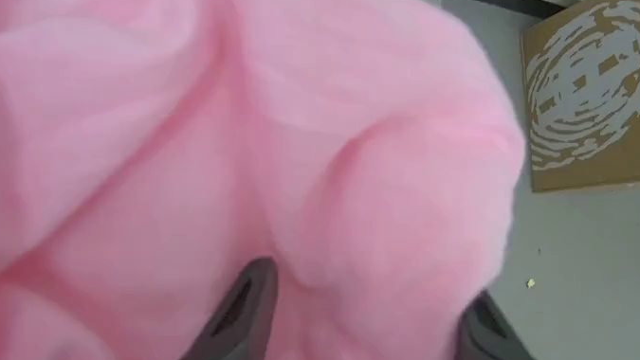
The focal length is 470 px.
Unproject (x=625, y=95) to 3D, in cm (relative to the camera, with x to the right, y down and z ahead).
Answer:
(35.4, -9.9, 51.8)

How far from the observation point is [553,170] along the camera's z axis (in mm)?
609

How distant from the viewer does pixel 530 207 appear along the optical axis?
63.2cm

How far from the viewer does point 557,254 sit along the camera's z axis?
0.635 meters

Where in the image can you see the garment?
[39, 157]

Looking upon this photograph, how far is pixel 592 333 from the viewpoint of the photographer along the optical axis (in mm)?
634

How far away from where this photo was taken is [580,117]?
0.572m

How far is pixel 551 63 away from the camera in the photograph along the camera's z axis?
2.016ft

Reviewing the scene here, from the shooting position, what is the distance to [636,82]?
50.5 centimetres

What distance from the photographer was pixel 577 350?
61.8 cm
